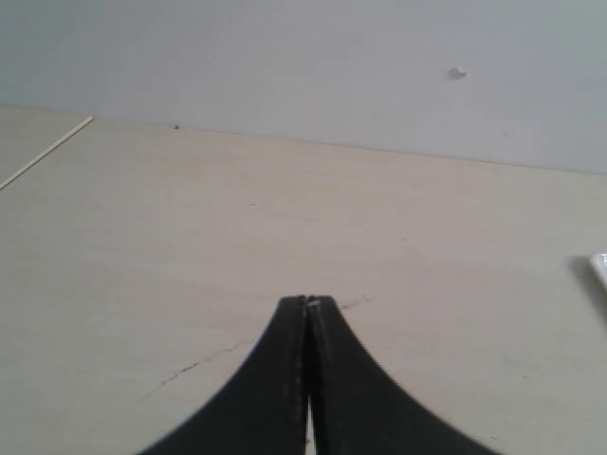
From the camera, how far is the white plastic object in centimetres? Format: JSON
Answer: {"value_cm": 47.2}
